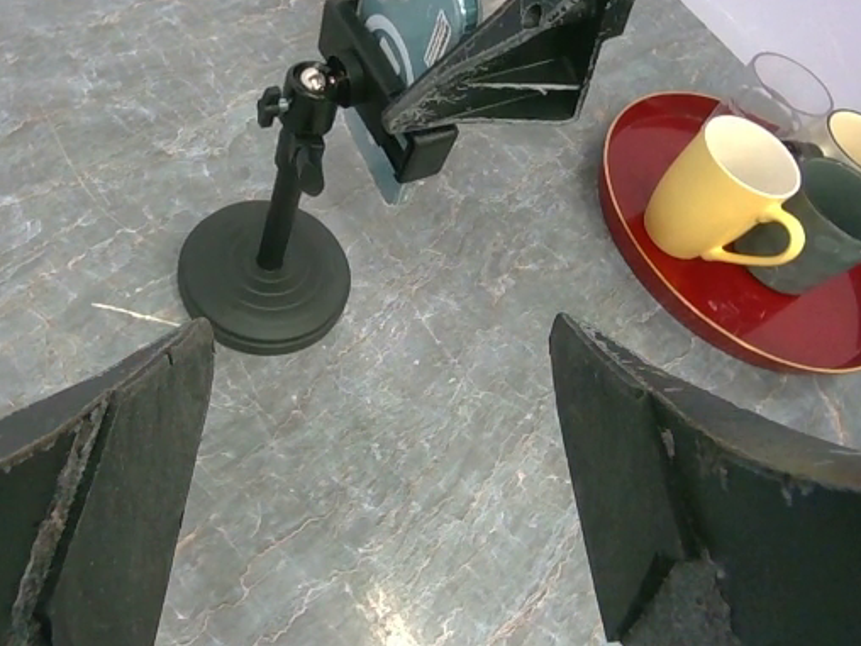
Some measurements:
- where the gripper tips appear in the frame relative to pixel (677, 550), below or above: above
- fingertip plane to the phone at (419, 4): 16.3 cm
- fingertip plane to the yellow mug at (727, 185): 25.9 cm
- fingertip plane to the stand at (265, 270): 18.1 cm
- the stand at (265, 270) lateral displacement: left by 7.8 cm
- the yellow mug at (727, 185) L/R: right
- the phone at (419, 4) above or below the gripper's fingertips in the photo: above
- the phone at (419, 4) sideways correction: right by 1.4 cm
